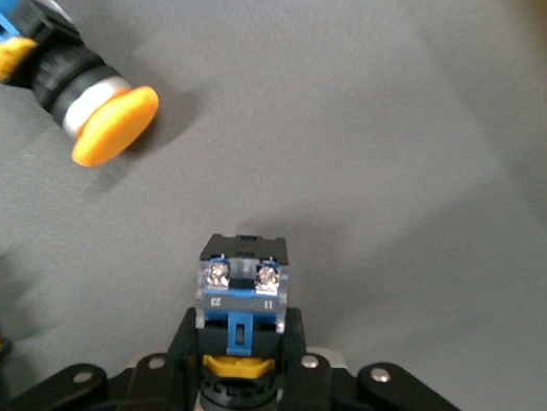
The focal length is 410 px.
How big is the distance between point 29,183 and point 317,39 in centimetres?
13.5

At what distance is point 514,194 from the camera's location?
0.580 feet

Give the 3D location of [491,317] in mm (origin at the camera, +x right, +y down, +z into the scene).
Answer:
(98, 51, 186)

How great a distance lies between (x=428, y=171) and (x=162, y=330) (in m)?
0.136

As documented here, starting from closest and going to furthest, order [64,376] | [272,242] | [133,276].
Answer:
[64,376]
[272,242]
[133,276]

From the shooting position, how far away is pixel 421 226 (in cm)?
17.8

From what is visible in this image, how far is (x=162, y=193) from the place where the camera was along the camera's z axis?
0.172 m

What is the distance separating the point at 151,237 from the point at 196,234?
0.065 ft

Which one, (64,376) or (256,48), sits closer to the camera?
(64,376)

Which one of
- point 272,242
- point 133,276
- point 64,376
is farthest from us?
point 133,276

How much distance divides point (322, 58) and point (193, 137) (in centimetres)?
6.2

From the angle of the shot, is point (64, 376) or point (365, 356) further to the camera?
point (365, 356)

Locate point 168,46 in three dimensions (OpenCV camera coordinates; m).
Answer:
(-0.043, -0.064, 0.162)

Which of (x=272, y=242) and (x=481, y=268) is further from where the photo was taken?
(x=481, y=268)

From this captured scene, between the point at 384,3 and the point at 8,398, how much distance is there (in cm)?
24.0

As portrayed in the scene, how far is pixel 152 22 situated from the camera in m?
0.160

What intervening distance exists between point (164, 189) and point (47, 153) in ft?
0.169

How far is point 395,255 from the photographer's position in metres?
0.180

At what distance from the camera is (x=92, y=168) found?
0.556ft

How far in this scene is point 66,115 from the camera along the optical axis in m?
0.135

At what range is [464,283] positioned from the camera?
0.183 meters

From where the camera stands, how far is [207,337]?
5.27 inches

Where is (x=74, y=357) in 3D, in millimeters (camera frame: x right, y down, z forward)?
(-91, 70, 184)
